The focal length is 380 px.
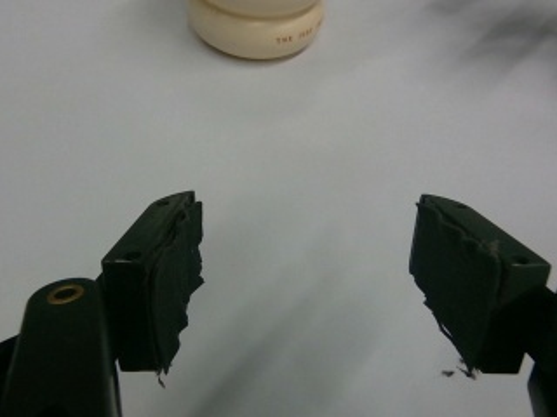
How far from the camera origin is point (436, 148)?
0.251 meters

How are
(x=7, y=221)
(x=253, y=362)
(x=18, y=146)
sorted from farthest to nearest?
(x=18, y=146), (x=7, y=221), (x=253, y=362)

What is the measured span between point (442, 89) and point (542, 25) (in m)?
0.161

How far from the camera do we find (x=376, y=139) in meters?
0.249

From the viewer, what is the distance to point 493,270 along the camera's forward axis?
0.072 meters

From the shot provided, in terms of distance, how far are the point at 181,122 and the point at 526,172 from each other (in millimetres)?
226

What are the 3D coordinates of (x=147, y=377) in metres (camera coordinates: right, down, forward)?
(-0.056, 0.072, 0.158)

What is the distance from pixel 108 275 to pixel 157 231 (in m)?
0.014

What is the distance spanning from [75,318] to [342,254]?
0.504 ft

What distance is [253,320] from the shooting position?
177 millimetres

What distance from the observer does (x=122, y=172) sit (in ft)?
0.701

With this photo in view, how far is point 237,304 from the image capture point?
0.180 metres

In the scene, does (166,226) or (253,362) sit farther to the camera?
(253,362)

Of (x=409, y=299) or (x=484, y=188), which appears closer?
(x=409, y=299)

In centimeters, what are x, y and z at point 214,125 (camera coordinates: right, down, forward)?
(-4.1, -5.3, 24.0)

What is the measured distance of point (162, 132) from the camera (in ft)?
0.763

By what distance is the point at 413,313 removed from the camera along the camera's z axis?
187mm

